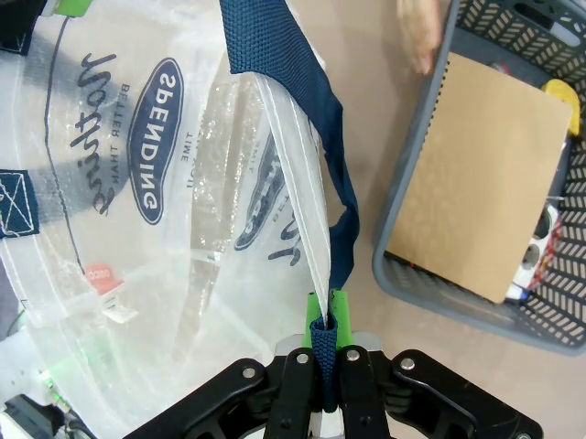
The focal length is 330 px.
Prompt: What's the range from the camera to the flat brown packet @ (x=484, y=173) (m)? Round it. Just the number.
Response: 0.27

Prompt: How much farther into the scene does pixel (x=537, y=312) lie than pixel (x=268, y=402) (m)? Round it. Just the number.
Response: 0.19

Prompt: Camera-to-pixel (x=480, y=48) range (m)? Round it. Just the number.
Response: 0.30

Prompt: How far into the scene is pixel (x=434, y=139), counting from the camera (m)? Round it. Just the number.
Response: 0.29

